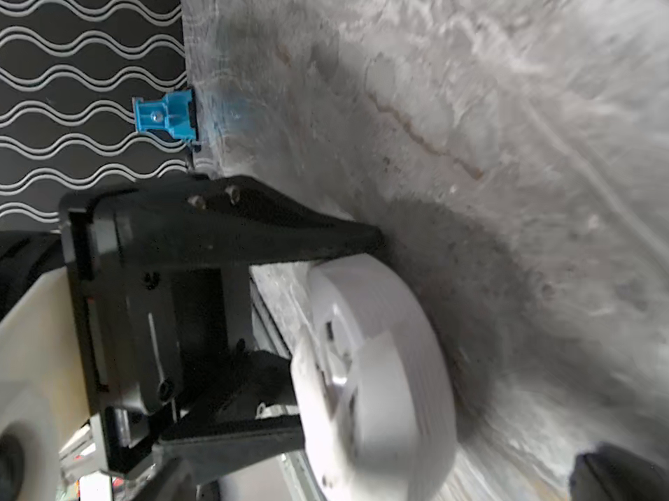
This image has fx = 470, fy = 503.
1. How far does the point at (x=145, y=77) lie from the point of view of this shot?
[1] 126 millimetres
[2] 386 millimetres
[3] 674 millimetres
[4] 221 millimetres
3
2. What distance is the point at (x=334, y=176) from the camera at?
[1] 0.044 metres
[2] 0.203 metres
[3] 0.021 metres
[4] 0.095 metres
2
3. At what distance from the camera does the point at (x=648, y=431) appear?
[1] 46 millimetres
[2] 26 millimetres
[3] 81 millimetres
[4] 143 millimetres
3
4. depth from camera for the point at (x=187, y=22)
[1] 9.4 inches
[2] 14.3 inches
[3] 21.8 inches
3
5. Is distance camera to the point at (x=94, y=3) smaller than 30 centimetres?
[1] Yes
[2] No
2
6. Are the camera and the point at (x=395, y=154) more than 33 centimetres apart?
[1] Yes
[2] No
2
